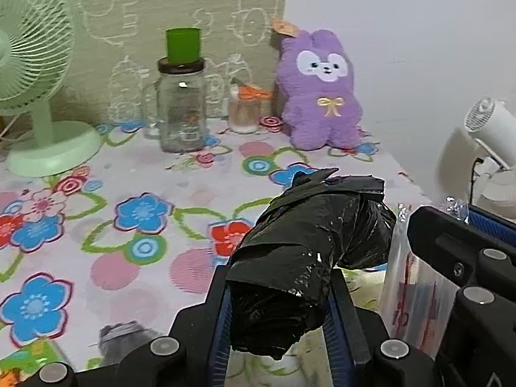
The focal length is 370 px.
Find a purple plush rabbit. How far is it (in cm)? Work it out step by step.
Location: (319, 88)
Endpoints: (281, 96), (354, 87)
Size in pixels = √((354 − 281)² + (96 − 87)²) = 74 px
Real size ≈ 12.6 cm
Depth = focal length × real size / size in pixels = 370 × 12.6 / 74 = 63.0 cm
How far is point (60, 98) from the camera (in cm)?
60.7
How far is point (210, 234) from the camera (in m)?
0.413
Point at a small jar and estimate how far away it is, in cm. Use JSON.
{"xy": [245, 109], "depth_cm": 61.9}
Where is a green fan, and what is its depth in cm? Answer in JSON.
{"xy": [12, 61], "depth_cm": 35.5}
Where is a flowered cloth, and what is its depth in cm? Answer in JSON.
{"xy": [59, 242], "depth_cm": 37.3}
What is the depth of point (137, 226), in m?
0.411
